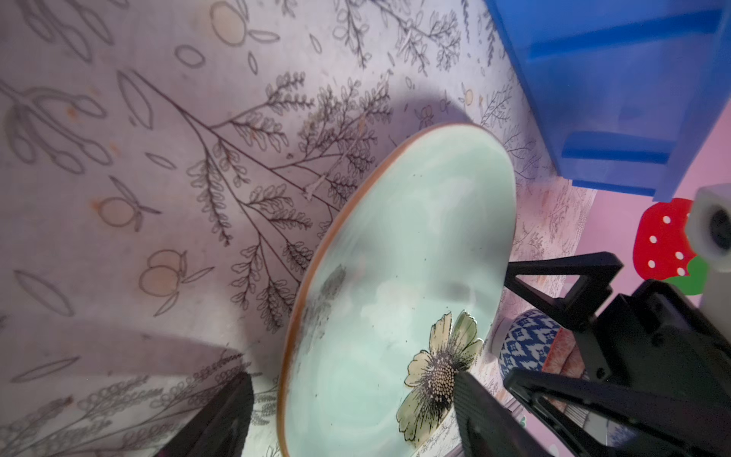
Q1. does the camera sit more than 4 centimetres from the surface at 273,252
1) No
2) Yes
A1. 2

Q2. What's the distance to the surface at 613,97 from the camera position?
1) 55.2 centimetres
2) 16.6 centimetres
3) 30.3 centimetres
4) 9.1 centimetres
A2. 2

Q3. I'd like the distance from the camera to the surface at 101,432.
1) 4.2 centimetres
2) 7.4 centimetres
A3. 2

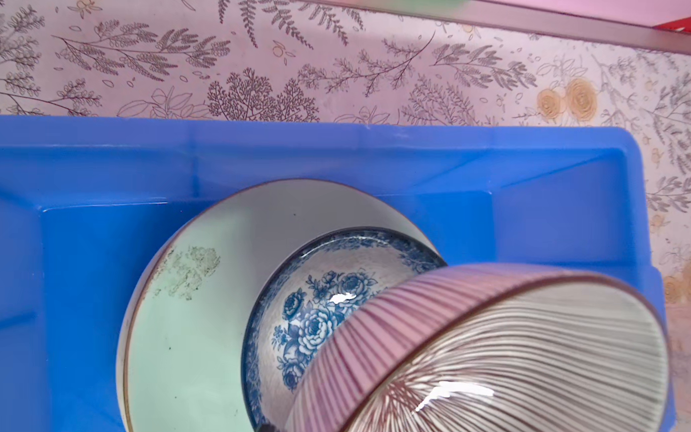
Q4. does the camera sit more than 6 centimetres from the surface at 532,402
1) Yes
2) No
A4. 1

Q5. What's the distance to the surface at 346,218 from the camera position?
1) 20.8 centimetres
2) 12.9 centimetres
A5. 1

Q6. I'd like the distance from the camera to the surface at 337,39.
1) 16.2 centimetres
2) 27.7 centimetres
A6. 2

